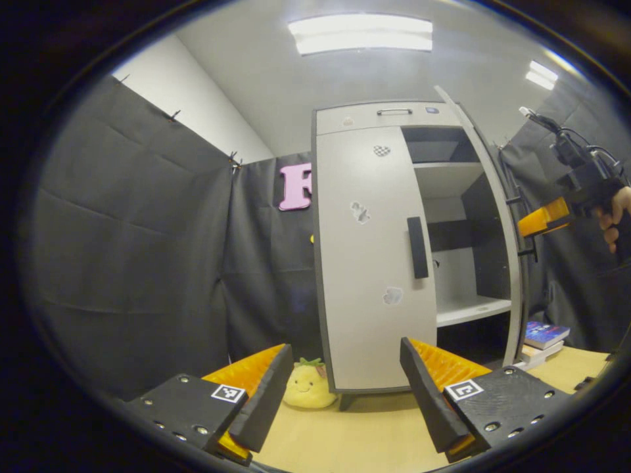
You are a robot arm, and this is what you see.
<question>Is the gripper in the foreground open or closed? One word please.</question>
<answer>Open</answer>
<question>Pixel [451, 370] and the white shelves at pixel [473, 308]: how much farther off is the second one?</question>
<answer>36.6 cm.</answer>
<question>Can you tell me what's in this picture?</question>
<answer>A gripper faces a pale grey cabinet with its right door open, standing on a wooden surface with a yellow plush toy beside it and black cloth hung around.</answer>
<question>Which is more close to camera, pixel [287, 119] or pixel [349, 209]?</question>
<answer>Pixel [349, 209].</answer>
<question>Tell me the distance from the viewpoint to the dark vertical handle at pixel [418, 248].</question>
<answer>39.8 cm.</answer>
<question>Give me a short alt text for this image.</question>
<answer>Gripper facing a partly open grey cabinet</answer>
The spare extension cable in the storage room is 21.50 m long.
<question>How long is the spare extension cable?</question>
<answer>The spare extension cable is 21.50 m long.</answer>
